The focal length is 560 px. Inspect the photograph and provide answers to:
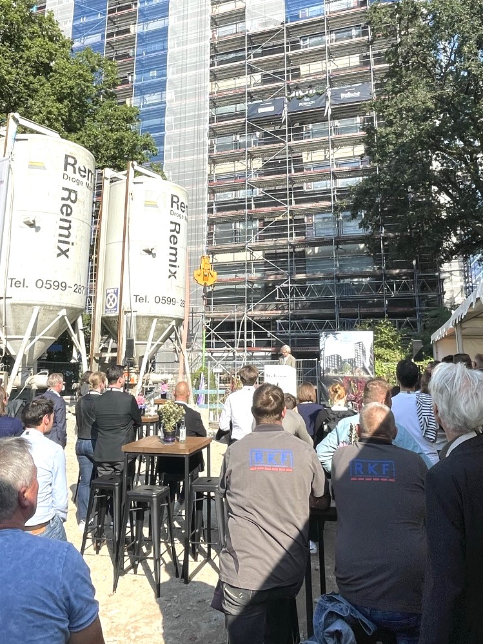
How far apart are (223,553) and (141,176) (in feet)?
44.0

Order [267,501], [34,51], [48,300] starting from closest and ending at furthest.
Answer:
[267,501] < [48,300] < [34,51]

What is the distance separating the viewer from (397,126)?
19.2 meters

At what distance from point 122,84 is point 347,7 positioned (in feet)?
41.8

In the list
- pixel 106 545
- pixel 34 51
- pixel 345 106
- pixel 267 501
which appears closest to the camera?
pixel 267 501

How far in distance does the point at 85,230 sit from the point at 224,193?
15.0 metres

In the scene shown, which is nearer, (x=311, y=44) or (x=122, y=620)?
(x=122, y=620)

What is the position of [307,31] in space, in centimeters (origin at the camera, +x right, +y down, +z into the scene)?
(332, -1452, 2614)

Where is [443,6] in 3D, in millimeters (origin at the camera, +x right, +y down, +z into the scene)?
(7043, -10983, 18026)

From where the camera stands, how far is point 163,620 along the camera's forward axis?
4453 mm

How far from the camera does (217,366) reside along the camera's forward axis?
22233 millimetres

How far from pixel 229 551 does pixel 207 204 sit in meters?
25.0

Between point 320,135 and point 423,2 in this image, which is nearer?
point 423,2

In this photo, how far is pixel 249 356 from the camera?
23690mm

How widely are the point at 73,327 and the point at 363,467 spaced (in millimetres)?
12084

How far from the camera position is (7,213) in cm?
1150

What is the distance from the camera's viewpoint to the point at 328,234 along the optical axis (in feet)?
82.3

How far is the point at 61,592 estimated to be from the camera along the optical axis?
5.10ft

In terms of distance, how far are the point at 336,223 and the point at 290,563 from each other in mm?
22798

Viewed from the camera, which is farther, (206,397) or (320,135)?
(320,135)

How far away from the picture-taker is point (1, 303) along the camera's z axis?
11663mm

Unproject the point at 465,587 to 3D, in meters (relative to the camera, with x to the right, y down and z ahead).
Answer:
(0.68, 0.79, 1.84)

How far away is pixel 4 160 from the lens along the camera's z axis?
37.9 ft
